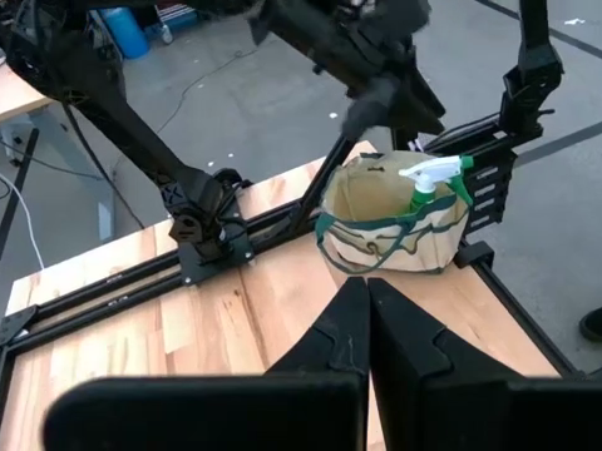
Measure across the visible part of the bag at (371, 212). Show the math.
True size ≈ 19.6 cm
Edges: (319, 214), (466, 210)
Apparent size = sqrt((466 - 319)^2 + (214 - 210)^2) = 147 px
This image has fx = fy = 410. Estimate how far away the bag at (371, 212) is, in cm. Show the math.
Depth = focal length * true size / apparent size = 410 * 19.6 / 147 = 54.7 cm
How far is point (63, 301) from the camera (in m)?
0.705
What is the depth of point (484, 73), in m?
2.546
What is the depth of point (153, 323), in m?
0.652
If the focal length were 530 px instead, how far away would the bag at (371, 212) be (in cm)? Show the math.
Depth = focal length * true size / apparent size = 530 * 19.6 / 147 = 70.7 cm
